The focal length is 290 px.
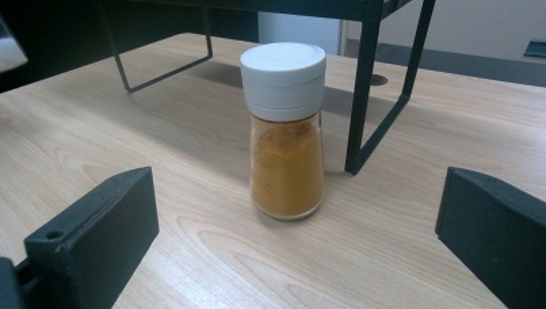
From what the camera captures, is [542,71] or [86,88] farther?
[542,71]

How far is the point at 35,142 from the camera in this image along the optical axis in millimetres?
414

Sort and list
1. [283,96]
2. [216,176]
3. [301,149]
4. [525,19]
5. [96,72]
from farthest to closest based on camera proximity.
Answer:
1. [525,19]
2. [96,72]
3. [216,176]
4. [301,149]
5. [283,96]

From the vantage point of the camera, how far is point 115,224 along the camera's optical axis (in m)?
0.070

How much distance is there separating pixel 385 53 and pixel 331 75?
1.384 meters

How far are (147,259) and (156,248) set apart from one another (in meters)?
0.012

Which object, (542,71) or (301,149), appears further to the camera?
(542,71)

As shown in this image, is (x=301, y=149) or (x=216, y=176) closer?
(x=301, y=149)

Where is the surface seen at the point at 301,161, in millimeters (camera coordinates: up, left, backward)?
(-6, -24, -245)

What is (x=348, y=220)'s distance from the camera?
0.919 feet

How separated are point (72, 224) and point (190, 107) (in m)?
0.444

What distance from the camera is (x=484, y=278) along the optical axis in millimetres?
82

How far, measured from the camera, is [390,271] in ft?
0.773

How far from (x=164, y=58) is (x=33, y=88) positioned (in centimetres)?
26.7

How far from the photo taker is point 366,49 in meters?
0.244

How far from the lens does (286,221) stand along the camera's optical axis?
0.282 metres

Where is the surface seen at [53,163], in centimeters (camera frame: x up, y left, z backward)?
(-1.1, 28.4, -37.5)

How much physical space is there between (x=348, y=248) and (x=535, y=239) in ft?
0.649

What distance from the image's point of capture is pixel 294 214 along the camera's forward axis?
272 millimetres

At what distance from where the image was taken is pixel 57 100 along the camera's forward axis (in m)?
0.526

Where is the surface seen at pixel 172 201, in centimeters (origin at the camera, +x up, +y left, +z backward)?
(-5.0, 10.7, -31.1)

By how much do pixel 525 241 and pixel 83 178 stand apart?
400 millimetres

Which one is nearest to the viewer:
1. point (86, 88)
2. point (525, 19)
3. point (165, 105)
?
point (165, 105)
